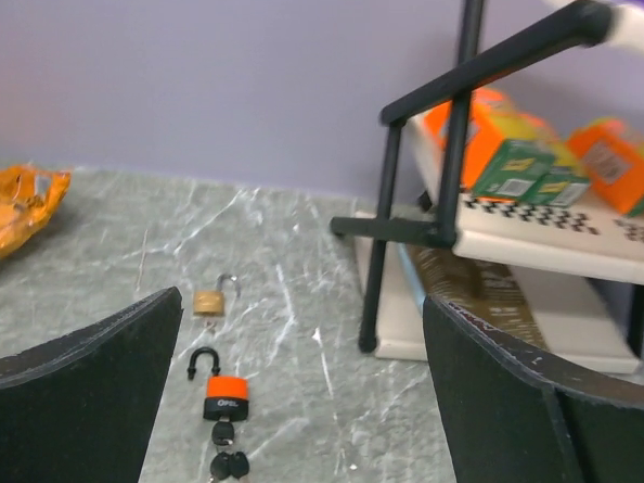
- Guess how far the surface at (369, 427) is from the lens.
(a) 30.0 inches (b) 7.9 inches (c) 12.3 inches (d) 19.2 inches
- d
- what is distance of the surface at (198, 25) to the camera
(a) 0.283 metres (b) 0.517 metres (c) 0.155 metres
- b
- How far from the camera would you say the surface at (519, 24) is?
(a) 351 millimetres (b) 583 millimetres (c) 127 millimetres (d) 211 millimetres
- b
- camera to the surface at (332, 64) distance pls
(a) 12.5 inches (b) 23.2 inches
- b
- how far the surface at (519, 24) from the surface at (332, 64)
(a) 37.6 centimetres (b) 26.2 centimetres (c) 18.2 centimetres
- b
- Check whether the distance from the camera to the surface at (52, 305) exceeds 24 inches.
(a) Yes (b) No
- b
